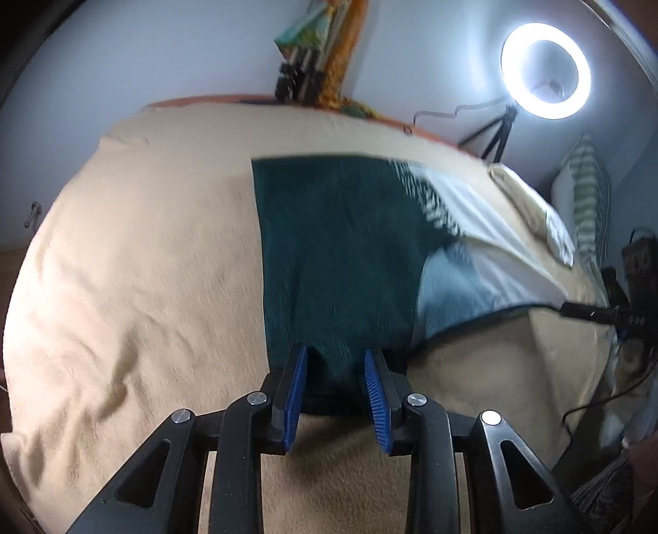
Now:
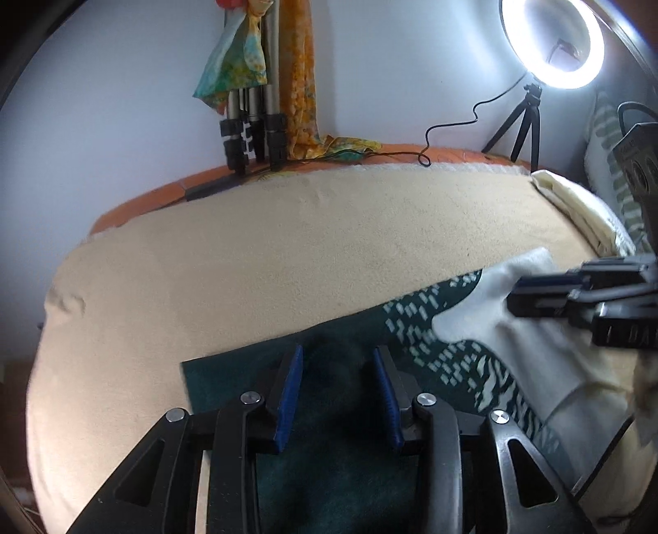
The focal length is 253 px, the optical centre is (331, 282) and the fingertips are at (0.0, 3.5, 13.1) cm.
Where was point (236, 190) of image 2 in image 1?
[278, 107]
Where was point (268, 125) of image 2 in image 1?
[312, 75]
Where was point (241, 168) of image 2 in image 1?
[281, 98]
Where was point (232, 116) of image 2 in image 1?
[291, 63]
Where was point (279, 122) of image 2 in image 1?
[320, 76]
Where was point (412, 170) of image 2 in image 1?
[397, 132]
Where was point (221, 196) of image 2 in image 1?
[268, 108]
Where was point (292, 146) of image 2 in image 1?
[321, 95]
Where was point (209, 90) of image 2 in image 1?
[286, 41]
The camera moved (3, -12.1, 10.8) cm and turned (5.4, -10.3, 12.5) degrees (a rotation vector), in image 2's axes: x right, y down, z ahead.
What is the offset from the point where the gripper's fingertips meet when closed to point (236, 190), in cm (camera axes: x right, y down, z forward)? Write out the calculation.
Same point in image 1: (278, 107)
Lens distortion: too large to triangulate
Depth: about 25.0 cm
Right of the camera: about -10.4 cm
Down from the camera: about -10.1 cm
From the fingertips = (right, down, depth) - fingertips = (-10.4, -10.1, 25.0) - (0.0, 3.5, 13.1) = (-10.4, -13.6, 11.9) cm
Between the fingers? no
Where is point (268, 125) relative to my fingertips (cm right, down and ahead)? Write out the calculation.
Same point in image 1: (312, 75)
Lens distortion: too large to triangulate
Depth: about 24.6 cm
Right of the camera: about -7.3 cm
Down from the camera: about -18.4 cm
From the fingertips = (right, down, depth) - fingertips = (-7.3, -18.4, 24.6) - (0.0, 3.5, 13.1) = (-7.3, -21.9, 11.5) cm
Between the fingers? no
